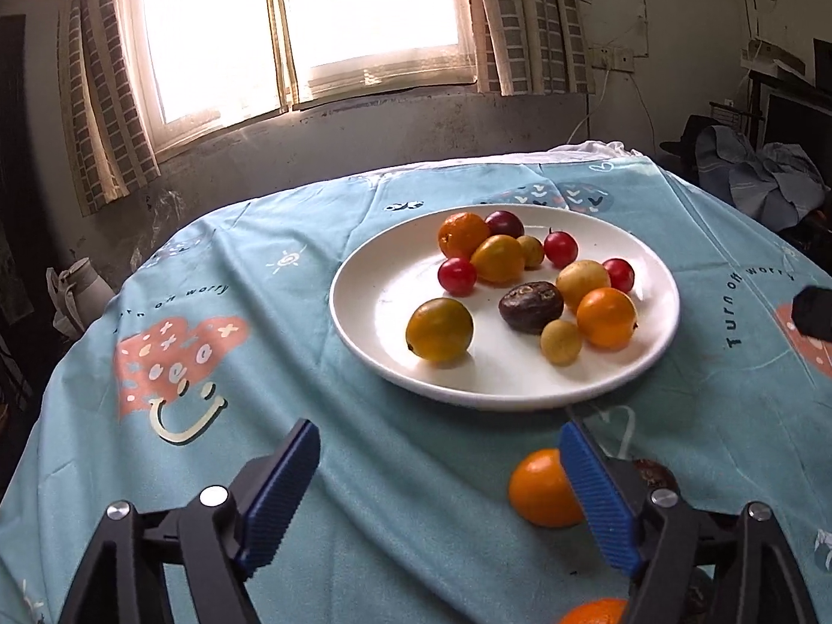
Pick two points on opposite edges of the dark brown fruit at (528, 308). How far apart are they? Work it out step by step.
Actual size ~ 4.1 cm
Edges: (509, 325), (555, 286)
Size in the image = sqrt((555 - 509)**2 + (325 - 286)**2) = 60 px
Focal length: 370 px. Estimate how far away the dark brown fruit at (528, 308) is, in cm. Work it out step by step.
Distance from the camera = focal length * actual size / size in the image = 370 * 4.1 / 60 = 25.3 cm
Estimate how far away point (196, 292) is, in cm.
34.8
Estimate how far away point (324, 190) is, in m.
0.57
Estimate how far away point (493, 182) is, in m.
0.49
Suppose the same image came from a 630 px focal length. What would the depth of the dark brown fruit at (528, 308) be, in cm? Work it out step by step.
Distance from the camera = focal length * actual size / size in the image = 630 * 4.1 / 60 = 43.0 cm
